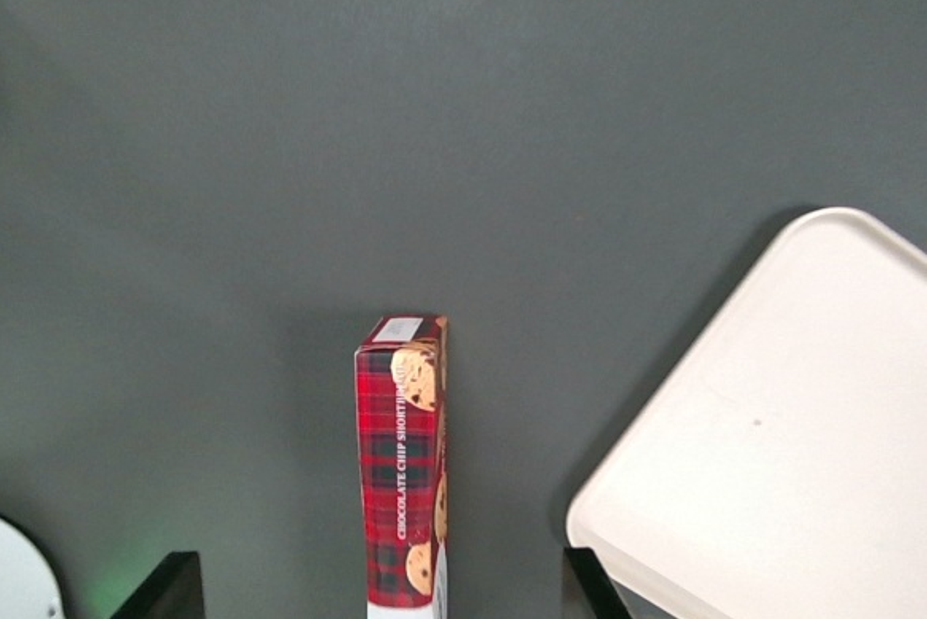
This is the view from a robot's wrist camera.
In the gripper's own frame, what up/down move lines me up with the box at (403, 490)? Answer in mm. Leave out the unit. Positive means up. -39
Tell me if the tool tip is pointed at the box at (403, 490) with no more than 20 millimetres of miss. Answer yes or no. no
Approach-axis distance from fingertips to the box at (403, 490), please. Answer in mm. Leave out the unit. 138
